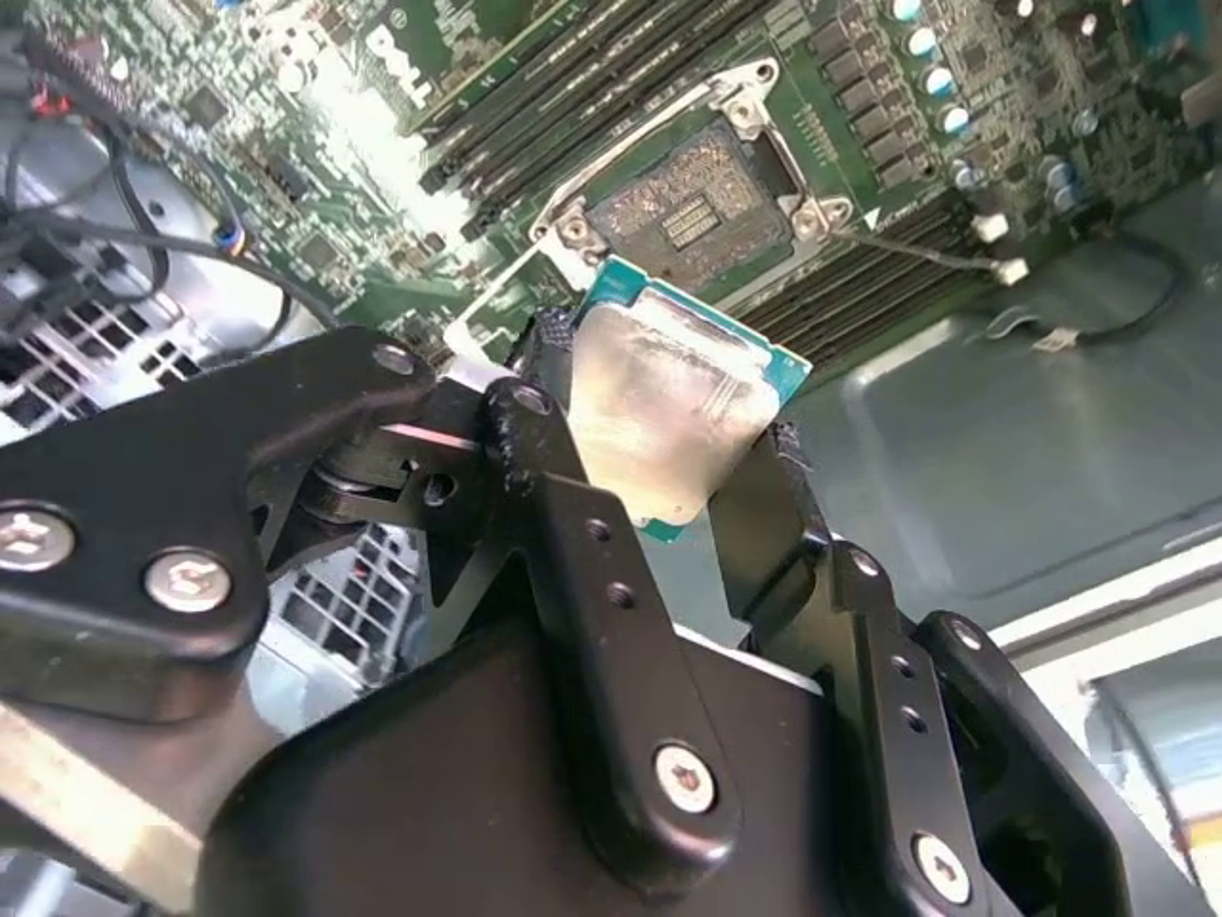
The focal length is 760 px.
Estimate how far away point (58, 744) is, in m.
0.054
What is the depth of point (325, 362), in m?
0.096
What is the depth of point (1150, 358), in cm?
23.0
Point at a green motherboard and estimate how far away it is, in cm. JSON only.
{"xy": [405, 144], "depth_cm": 26.4}
